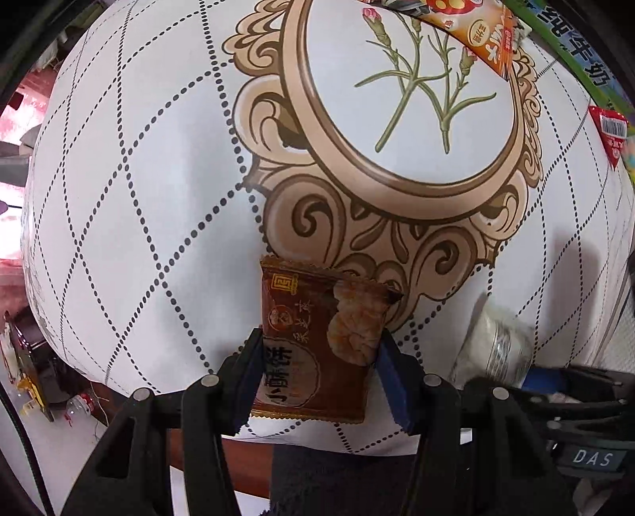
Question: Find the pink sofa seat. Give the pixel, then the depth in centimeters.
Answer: I can't tell, because I don't see any pink sofa seat.

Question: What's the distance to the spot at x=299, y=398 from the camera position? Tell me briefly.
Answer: The spot at x=299, y=398 sits about 10.8 cm away.

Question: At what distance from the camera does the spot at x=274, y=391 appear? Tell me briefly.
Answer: Estimated at 10.7 cm.

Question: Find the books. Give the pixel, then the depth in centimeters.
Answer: I'd need a view that shows the books, and this one doesn't.

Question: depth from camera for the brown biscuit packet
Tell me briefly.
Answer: The brown biscuit packet sits about 10.2 cm away.

